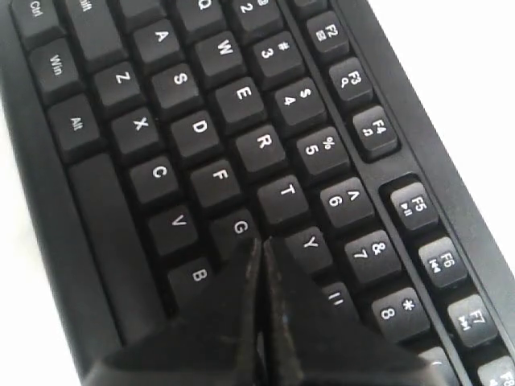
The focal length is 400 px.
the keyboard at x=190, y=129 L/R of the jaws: left
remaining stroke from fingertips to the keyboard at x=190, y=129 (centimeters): 4
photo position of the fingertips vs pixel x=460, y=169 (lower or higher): lower
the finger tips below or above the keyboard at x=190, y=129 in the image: below
